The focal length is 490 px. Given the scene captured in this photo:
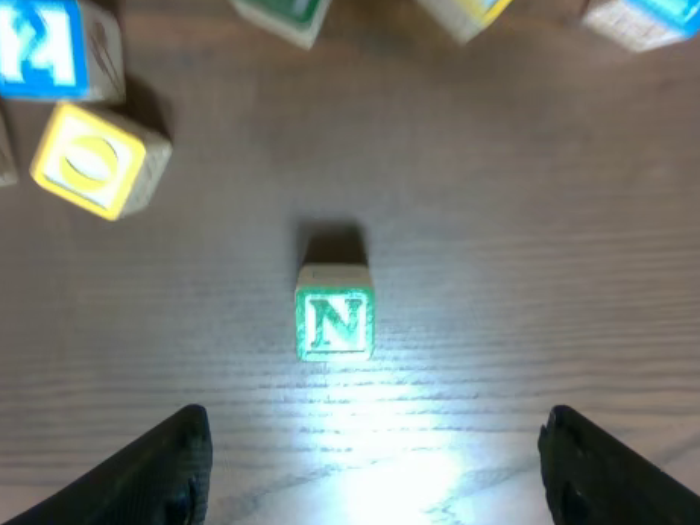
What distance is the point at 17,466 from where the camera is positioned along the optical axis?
0.231 m

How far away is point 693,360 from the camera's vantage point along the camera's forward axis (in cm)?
23.2

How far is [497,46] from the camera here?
193mm

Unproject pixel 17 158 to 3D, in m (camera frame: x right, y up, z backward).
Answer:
(-0.130, 0.041, -0.197)

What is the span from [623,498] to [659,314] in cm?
19.4

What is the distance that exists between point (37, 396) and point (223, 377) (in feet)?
0.270

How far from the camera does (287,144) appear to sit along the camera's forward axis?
0.200 metres

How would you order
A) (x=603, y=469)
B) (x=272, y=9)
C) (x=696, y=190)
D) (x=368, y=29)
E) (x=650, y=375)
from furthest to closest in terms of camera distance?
1. (x=650, y=375)
2. (x=696, y=190)
3. (x=368, y=29)
4. (x=272, y=9)
5. (x=603, y=469)

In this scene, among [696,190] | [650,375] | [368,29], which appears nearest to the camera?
[368,29]

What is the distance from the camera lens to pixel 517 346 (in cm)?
22.6

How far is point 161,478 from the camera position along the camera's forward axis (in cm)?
7.6

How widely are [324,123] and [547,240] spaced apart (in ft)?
0.357

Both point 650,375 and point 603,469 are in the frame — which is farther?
point 650,375

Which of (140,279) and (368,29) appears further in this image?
(140,279)

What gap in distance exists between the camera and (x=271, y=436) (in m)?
0.233

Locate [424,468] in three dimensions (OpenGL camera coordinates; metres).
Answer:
(0.037, -0.101, -0.240)

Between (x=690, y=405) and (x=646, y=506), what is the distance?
0.226m

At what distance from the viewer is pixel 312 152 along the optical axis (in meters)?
0.201

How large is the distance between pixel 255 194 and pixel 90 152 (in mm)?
61

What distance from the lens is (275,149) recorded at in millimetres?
200

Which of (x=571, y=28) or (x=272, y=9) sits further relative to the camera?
(x=571, y=28)

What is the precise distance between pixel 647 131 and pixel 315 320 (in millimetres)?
161

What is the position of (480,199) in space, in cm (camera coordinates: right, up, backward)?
(5.6, 2.7, -20.8)
